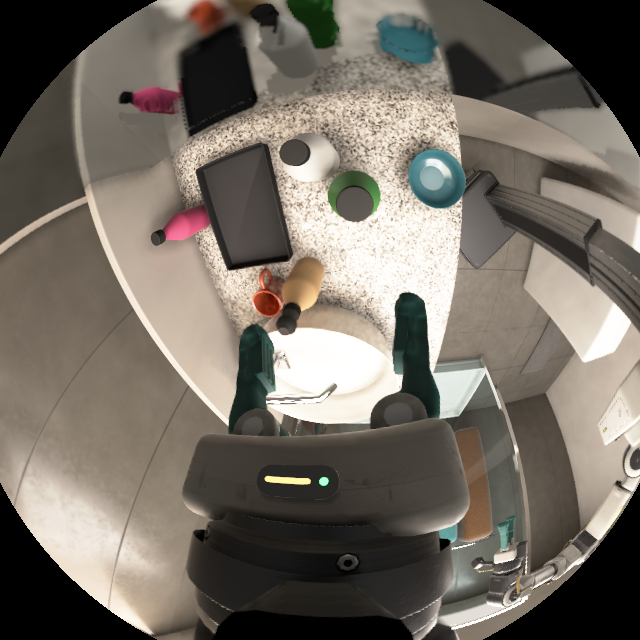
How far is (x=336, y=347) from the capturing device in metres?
0.669

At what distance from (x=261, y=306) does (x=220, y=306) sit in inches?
7.04

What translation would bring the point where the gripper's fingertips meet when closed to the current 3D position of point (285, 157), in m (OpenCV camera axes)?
(-0.045, -0.189, 0.075)

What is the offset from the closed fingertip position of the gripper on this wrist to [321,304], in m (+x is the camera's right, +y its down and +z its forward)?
(-0.002, -0.044, 0.457)

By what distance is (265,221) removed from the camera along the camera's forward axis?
458 mm

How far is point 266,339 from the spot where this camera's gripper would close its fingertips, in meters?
0.038

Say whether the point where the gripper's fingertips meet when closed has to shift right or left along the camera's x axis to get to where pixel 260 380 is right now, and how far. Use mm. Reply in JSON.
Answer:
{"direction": "left", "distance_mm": 34}

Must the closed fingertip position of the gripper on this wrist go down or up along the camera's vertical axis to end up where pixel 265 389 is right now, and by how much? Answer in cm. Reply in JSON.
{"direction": "down", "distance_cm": 3.2}

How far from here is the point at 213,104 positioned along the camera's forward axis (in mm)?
168

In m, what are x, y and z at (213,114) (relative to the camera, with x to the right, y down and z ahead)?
(-0.169, -0.326, 0.201)

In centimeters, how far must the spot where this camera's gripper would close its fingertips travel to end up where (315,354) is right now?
59.0

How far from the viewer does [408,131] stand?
290 mm

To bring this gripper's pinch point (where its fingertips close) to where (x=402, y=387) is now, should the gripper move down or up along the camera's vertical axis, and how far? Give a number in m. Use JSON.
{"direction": "down", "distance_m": 0.022}

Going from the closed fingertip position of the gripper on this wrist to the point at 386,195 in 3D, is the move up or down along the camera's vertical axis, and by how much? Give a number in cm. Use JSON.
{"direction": "up", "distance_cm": 26.4}

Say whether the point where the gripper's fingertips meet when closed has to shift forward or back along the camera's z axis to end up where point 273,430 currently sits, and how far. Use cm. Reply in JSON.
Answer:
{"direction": "back", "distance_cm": 5.7}

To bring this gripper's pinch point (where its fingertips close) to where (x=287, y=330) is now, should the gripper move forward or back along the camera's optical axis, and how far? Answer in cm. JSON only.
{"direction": "forward", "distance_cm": 22.1}

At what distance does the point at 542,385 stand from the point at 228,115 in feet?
13.362

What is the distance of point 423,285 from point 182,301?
2.003ft

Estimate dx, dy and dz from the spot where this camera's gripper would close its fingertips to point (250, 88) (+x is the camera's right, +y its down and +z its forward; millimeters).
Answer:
(-98, -311, 34)

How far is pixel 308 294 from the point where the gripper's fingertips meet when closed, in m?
0.294
